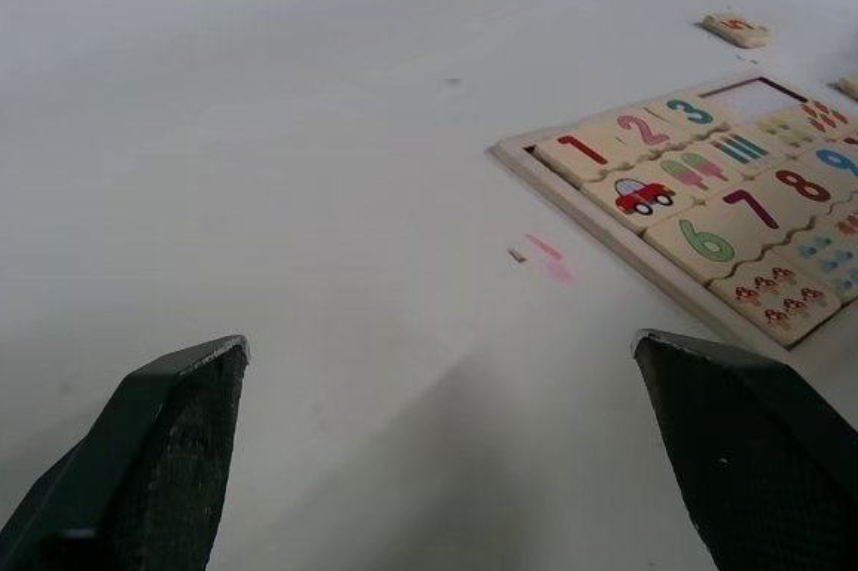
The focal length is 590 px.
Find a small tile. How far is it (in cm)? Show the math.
Location: (730, 26)
Edge pixels: (706, 16), (766, 43)
Apparent size = √((766 - 706)² + (43 - 16)²) = 66 px
Physical size ≈ 3.9 cm
Depth = focal length × physical size / apparent size = 590 × 3.9 / 66 = 34.9 cm
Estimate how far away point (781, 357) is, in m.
0.167
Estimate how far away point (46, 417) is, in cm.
12.3
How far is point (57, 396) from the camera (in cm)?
12.7
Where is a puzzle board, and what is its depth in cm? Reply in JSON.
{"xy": [723, 188], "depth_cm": 22.3}
